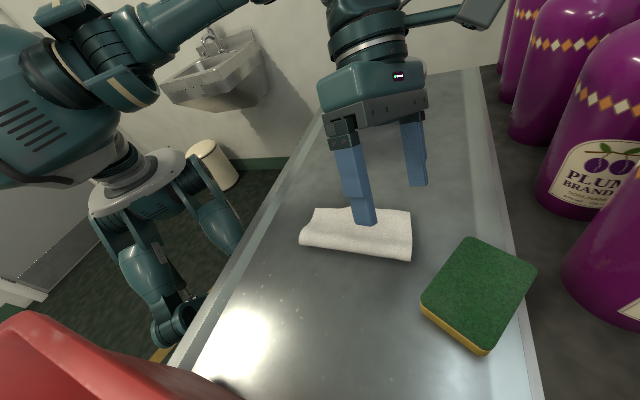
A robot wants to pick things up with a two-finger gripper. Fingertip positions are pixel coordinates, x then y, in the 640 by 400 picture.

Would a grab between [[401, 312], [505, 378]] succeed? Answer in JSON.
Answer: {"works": false, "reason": "slips"}

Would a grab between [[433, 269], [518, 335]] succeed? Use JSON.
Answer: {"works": true}

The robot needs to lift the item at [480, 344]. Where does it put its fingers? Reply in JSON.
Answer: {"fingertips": [[432, 268], [525, 325]]}

